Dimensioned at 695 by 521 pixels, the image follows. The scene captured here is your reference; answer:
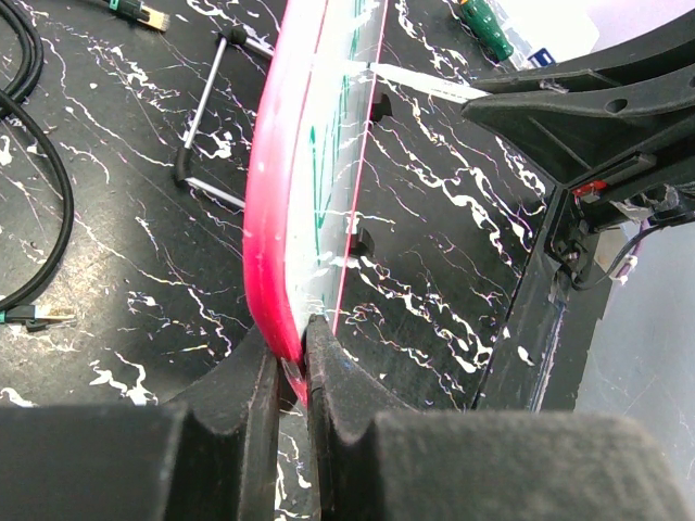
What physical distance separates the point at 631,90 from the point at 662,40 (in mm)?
28

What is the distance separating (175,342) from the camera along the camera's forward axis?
31.0 cm

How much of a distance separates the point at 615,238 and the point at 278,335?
0.651m

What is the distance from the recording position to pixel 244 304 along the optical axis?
1.130 feet

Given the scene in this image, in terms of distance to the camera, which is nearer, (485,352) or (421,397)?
(421,397)

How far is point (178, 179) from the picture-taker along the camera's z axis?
33.5cm

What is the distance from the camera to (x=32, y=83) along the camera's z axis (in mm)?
292

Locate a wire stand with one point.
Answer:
[206,93]

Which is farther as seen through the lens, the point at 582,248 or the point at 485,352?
the point at 582,248

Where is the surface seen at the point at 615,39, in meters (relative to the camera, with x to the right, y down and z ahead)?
(0.398, -0.331, 0.743)

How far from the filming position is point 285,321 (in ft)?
0.336

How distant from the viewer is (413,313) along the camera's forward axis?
43.0 centimetres

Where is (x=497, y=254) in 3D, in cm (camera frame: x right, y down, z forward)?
(15.7, -0.6, 51.3)

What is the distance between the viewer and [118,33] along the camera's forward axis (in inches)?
13.36

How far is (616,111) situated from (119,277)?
0.999 feet

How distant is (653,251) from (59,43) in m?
0.747

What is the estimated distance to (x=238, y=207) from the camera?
1.182 ft

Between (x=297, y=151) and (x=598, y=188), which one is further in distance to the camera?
(x=598, y=188)
